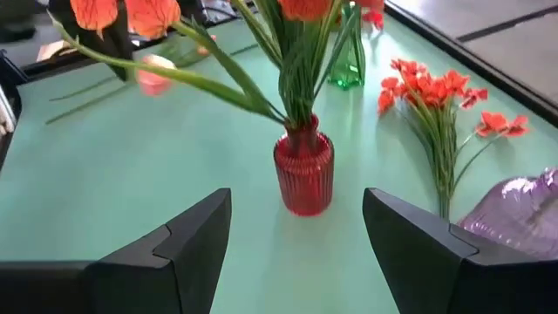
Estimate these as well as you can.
depth to the spot at pixel (x=444, y=284) (cm): 6.4
the spot at pixel (x=240, y=32) → the spot at pixel (x=531, y=37) length (cm): 209.0
the spot at pixel (x=432, y=241) distance from lens (cm): 6.7
the spot at pixel (x=444, y=284) distance from the spot at pixel (x=207, y=222) (cm): 6.0
the spot at pixel (x=531, y=37) depth beyond the spot at pixel (x=240, y=32) (cm): 116.8
